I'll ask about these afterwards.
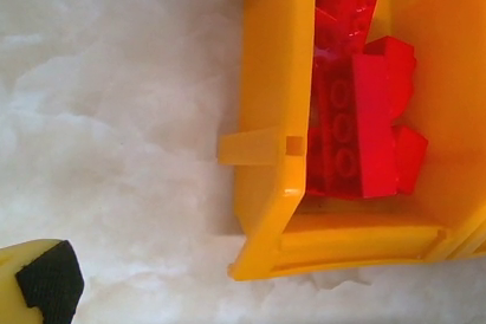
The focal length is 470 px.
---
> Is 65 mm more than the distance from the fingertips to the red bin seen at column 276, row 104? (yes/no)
no
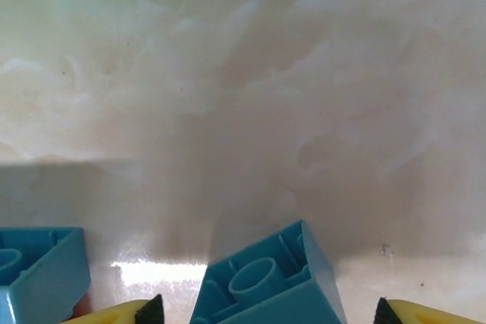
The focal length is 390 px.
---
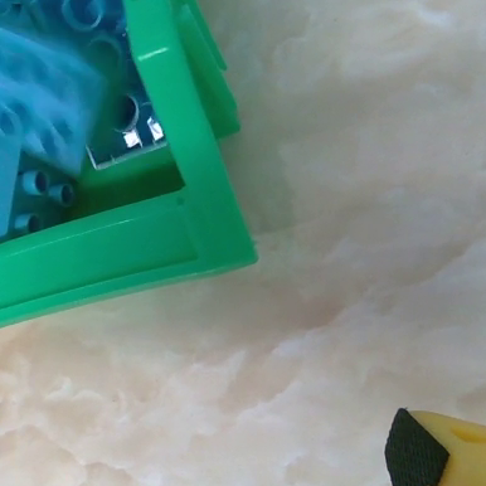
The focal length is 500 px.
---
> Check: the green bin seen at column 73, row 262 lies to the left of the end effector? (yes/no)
yes
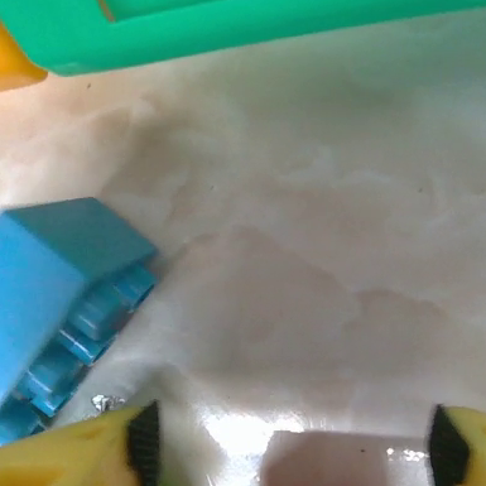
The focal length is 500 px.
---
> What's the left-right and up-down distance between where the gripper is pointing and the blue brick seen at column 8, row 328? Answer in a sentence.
Move 51 mm left and 20 mm up.
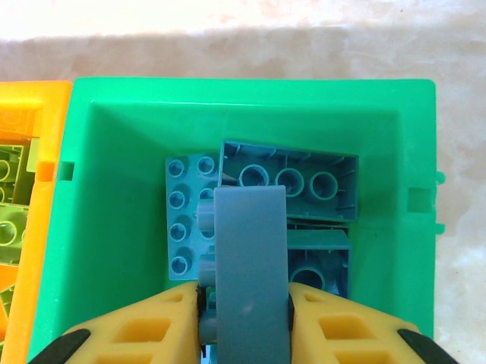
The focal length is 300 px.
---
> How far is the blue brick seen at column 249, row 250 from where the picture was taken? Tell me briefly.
Looks like 78 mm.
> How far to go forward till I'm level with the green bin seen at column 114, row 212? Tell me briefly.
Estimated 34 mm.
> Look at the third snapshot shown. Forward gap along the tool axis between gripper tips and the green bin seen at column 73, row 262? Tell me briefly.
Approximately 63 mm.
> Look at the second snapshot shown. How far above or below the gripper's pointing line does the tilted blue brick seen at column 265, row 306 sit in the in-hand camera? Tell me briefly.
11 mm up in the wrist view.
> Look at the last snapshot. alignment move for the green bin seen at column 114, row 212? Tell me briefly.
52 mm left and 10 mm up, roughly.
